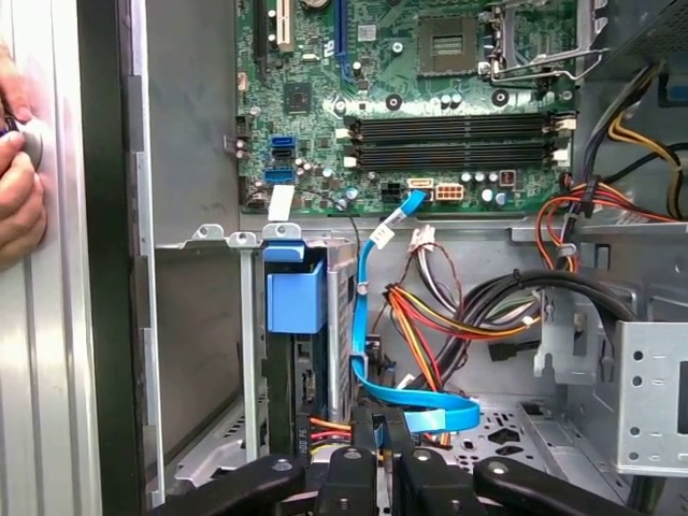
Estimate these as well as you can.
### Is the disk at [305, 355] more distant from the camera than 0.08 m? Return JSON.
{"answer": true}

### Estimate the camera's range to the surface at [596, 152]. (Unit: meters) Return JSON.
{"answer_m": 0.283}

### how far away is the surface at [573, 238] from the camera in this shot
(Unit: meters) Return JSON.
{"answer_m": 0.281}

